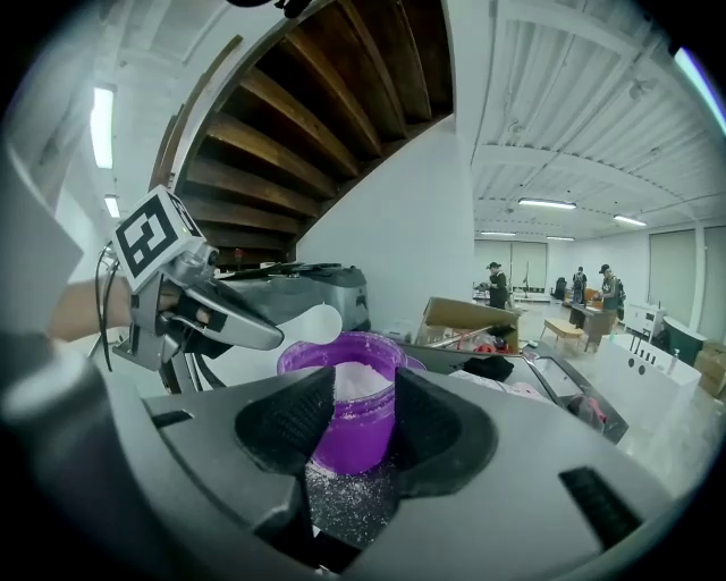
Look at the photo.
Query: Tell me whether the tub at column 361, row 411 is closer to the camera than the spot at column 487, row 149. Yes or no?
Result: yes
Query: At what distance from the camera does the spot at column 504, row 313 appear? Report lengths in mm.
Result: 828 millimetres
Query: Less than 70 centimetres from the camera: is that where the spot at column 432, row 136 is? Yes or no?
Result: no
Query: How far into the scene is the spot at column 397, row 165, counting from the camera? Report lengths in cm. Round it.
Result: 135 centimetres
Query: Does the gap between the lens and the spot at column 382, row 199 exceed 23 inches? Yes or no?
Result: yes
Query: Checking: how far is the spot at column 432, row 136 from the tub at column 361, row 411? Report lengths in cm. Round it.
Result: 191 centimetres
